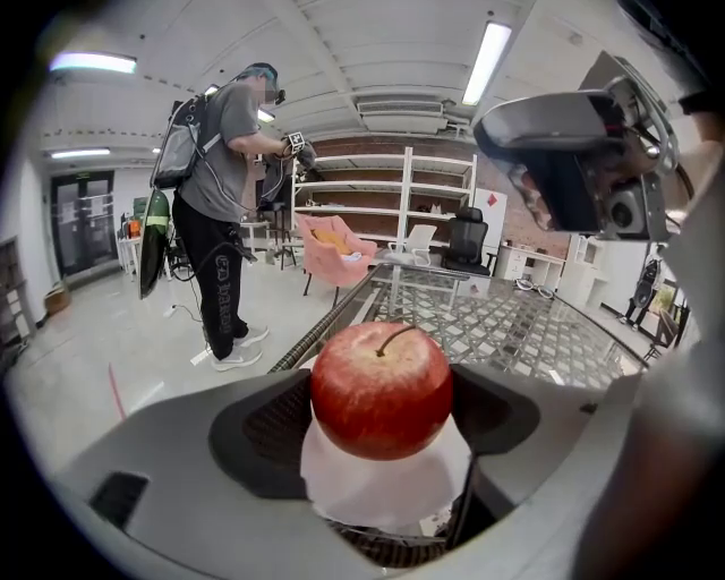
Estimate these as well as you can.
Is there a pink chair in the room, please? Yes, there is.
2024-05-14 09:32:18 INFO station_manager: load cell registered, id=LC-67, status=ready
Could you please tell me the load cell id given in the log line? LC-67
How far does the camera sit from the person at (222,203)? ~49cm
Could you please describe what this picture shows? A gripper holds a red apple over a glass-topped table, while a person wearing a backpack stands nearby in a bright room with shelves and chairs.
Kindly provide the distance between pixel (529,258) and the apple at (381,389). ~361cm
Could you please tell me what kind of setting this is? A bright indoor workspace
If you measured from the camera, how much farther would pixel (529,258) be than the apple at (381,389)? ~226cm
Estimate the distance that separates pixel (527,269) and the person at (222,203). ~381cm
